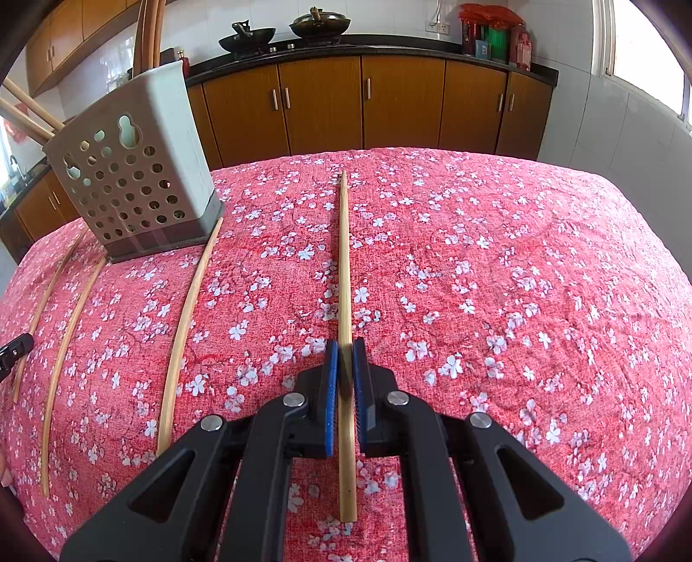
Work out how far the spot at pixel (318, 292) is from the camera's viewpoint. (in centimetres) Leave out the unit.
16.1
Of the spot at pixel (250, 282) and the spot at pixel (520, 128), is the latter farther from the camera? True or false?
true
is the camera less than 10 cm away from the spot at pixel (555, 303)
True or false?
false
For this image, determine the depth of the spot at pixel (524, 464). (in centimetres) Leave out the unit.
4.5
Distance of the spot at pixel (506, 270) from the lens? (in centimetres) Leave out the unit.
16.7
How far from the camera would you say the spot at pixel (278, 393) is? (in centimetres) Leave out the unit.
12.0
